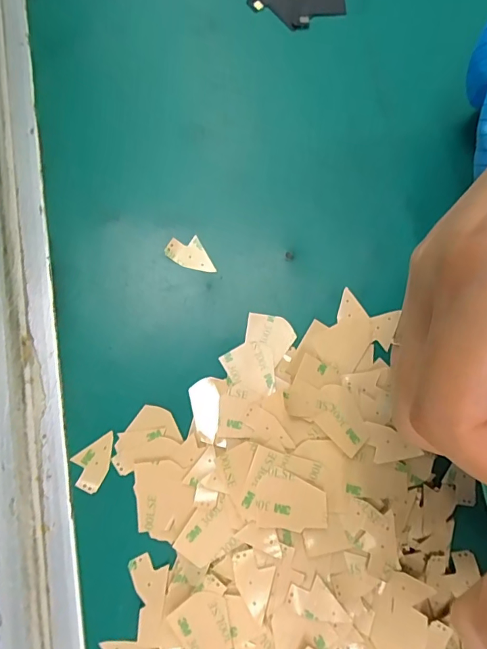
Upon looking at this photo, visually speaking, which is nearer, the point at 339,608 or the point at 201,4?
the point at 339,608

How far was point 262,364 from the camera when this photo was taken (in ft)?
0.69

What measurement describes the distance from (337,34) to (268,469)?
0.781 ft

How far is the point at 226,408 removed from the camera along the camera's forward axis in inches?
8.00

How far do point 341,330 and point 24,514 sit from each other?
168mm

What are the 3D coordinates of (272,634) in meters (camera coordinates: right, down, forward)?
(0.012, 0.125, 0.179)

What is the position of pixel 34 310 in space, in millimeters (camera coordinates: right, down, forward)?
(-102, -7, 216)

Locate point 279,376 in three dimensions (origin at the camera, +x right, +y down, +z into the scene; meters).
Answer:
(0.017, 0.025, 0.209)

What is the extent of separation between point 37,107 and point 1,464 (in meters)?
0.18

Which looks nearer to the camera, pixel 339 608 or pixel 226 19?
pixel 339 608

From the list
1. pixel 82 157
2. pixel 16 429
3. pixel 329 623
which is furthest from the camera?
pixel 82 157

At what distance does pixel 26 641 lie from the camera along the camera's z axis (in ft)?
0.61

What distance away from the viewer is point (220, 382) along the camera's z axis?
207 millimetres

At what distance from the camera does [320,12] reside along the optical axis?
0.819ft

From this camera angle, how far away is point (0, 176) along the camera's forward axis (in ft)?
0.74

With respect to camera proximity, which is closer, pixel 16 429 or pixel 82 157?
pixel 16 429

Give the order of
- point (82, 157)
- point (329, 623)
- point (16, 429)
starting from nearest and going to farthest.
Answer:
1. point (329, 623)
2. point (16, 429)
3. point (82, 157)

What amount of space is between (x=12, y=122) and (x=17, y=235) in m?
0.06

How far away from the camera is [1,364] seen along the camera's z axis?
210 millimetres

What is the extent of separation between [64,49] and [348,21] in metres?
0.16

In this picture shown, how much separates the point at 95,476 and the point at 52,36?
0.23 meters

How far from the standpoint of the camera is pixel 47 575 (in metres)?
0.19

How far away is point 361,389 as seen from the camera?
0.21m
